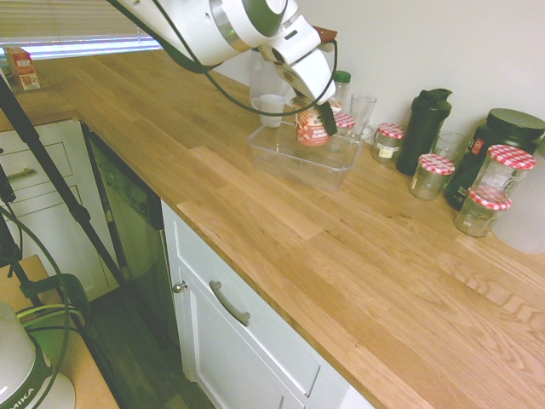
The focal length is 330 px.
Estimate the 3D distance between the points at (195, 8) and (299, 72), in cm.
17.2
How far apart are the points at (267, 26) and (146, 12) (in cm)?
15.0
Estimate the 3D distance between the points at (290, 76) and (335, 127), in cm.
12.8
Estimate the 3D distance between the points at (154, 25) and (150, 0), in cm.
2.9
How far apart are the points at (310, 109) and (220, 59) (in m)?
0.261
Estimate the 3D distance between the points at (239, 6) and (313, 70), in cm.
15.0
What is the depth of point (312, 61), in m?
0.515
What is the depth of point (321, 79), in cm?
52.8
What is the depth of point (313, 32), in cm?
50.4
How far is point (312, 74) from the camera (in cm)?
52.1
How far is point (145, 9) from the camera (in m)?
0.404
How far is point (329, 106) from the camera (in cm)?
60.9
